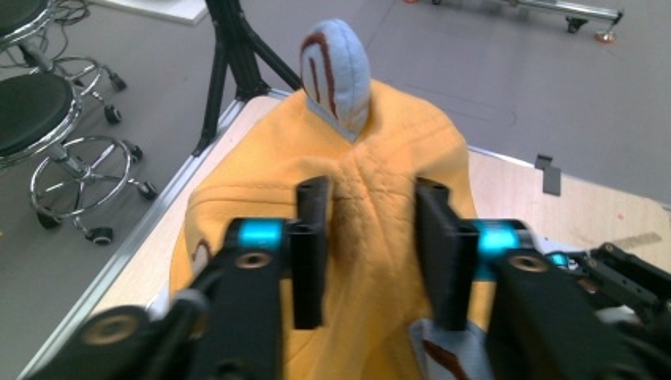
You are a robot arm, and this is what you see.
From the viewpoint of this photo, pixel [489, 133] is 126 cm away.
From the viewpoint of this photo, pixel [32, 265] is 110 cm away.
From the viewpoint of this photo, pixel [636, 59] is 143 cm away.
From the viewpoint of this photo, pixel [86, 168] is 111 cm away.
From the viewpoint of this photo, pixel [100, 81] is 154 cm away.
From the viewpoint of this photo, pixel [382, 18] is 169 cm away.
